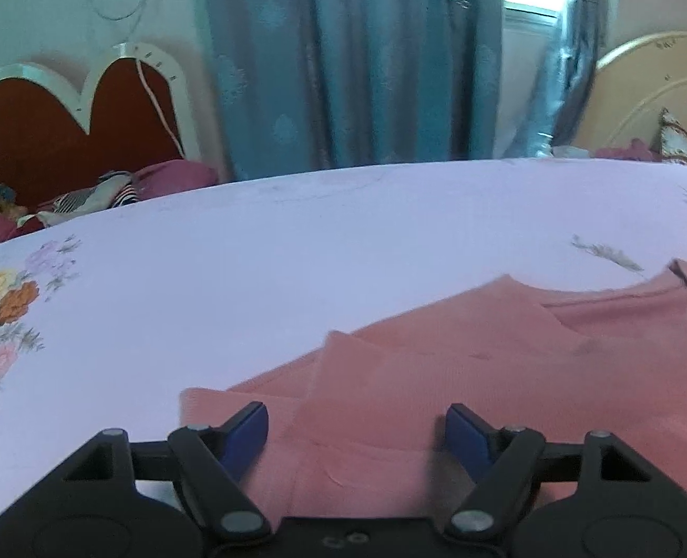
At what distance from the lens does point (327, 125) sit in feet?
3.70

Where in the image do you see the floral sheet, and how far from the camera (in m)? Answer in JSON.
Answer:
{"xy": [315, 255], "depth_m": 0.278}

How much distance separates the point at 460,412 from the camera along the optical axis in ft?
0.42

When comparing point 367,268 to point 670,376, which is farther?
point 367,268

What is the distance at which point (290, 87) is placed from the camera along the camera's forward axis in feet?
3.35

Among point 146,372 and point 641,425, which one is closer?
point 641,425

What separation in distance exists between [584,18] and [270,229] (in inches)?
49.81

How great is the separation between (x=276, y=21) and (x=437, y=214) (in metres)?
0.93

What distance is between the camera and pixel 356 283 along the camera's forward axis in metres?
0.25

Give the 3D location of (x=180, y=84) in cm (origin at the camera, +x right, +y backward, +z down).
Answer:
(-50.0, -102.3, -60.7)

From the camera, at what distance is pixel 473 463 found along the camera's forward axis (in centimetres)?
10.7

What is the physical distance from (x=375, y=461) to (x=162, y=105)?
1.24 meters

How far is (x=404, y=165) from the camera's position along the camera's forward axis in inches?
15.61

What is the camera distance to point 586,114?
3.592 ft

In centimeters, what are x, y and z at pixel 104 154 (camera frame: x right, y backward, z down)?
(-79.7, -108.8, -43.5)

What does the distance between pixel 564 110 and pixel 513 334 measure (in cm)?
119.2

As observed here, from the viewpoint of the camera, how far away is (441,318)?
8.36 inches
